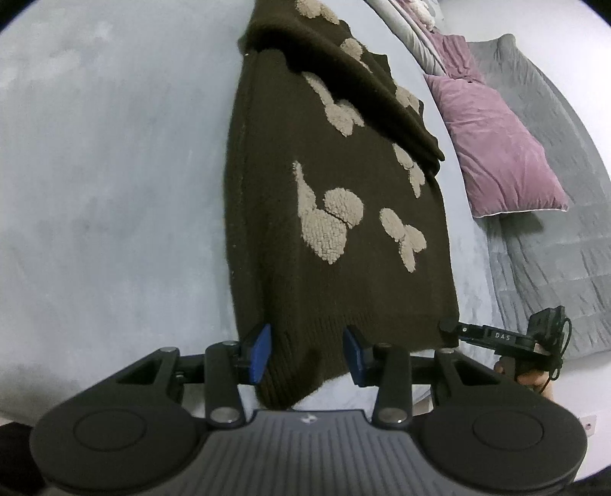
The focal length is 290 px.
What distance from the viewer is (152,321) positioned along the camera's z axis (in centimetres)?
11.6

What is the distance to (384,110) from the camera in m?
0.298

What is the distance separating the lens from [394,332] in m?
0.255

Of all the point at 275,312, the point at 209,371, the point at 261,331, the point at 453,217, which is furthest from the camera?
the point at 453,217

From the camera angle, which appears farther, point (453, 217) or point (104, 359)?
point (453, 217)

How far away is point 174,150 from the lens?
5.47 inches

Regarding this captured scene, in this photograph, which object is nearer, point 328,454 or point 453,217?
point 328,454

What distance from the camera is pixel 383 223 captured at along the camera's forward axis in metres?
0.285

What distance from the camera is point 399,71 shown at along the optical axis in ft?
1.920

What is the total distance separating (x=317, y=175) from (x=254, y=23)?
15.9cm

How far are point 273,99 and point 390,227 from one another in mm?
178

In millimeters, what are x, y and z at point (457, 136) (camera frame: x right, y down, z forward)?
(496, -427, 782)

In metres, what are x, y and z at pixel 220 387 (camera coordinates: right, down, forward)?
(-0.025, 0.035, 0.072)

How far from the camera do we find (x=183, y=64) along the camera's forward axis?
0.483ft

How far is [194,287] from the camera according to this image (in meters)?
0.136

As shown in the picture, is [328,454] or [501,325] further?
[501,325]

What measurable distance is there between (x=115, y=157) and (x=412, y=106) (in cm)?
47.1

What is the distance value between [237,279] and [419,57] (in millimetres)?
1231

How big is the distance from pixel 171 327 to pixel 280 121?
0.154 metres

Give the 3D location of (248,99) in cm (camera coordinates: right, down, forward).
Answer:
(-4.3, -11.8, 17.5)

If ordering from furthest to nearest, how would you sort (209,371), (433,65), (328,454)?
(433,65)
(209,371)
(328,454)

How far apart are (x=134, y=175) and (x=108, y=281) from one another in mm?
55

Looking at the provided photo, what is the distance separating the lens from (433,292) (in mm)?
352
